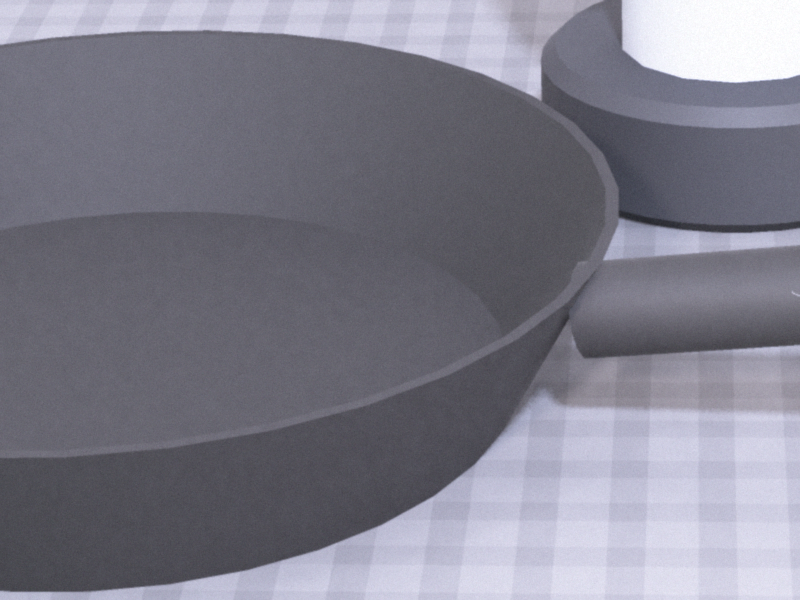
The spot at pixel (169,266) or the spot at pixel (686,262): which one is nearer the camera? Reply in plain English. The spot at pixel (686,262) is closest.
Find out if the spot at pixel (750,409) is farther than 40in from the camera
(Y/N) N
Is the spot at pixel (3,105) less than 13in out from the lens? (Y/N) N
